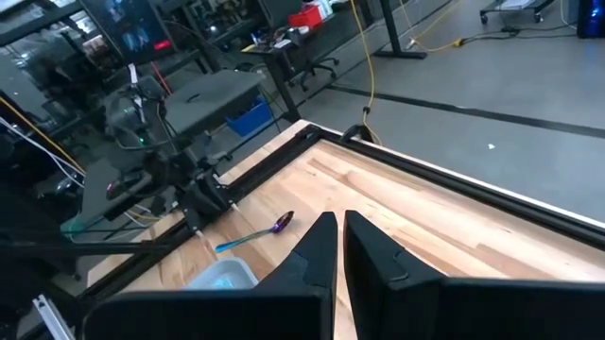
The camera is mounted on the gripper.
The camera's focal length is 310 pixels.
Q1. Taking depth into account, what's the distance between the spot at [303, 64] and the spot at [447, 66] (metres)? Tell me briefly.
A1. Estimated: 1.66 m.

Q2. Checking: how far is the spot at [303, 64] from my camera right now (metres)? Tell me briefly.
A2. Roughly 3.71 m from the viewpoint.

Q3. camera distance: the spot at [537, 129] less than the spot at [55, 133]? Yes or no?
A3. Yes.

